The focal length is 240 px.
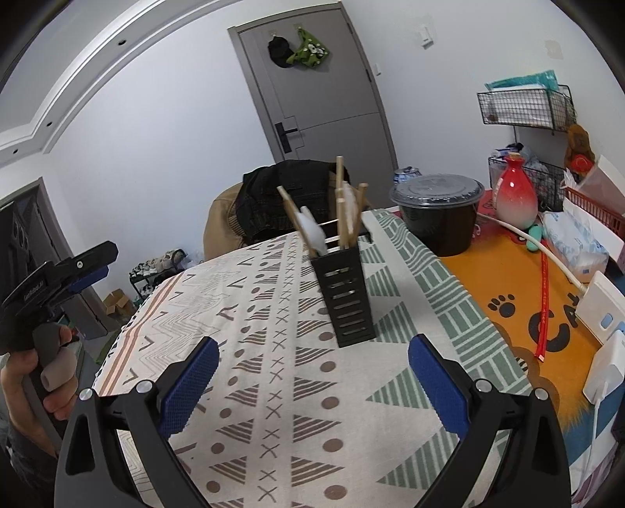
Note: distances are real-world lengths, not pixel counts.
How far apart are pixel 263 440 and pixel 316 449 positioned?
0.185ft

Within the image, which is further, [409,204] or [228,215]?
[228,215]

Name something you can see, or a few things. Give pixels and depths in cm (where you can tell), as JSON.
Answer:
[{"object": "tissue pack", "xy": [574, 242]}, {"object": "black slotted utensil holder", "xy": [347, 296], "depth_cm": 23.3}, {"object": "black lidded bowl", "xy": [437, 218], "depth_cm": 31.7}, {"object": "patterned tablecloth", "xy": [254, 351], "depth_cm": 30.4}, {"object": "white power strip", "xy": [597, 308]}, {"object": "white spoon", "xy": [312, 231]}]

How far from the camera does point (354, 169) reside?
169.3 cm

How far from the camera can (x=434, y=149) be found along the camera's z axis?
1041 millimetres

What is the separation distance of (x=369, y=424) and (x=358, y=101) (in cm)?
186.0

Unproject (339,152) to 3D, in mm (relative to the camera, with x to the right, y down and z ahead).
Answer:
(198, -848, 1624)

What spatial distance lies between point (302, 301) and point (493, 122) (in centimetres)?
66.4

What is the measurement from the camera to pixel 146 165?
4.943ft

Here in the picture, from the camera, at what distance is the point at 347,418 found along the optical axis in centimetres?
19.1

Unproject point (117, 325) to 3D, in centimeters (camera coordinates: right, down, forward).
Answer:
(-228.6, 67.9, 206.8)

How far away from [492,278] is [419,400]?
0.728ft

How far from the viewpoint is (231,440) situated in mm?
194

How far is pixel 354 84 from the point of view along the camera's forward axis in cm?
135.0

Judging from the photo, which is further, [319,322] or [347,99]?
[347,99]

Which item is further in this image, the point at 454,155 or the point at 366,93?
the point at 366,93

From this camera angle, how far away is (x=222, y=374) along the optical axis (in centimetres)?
28.1

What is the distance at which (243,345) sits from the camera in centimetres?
32.0
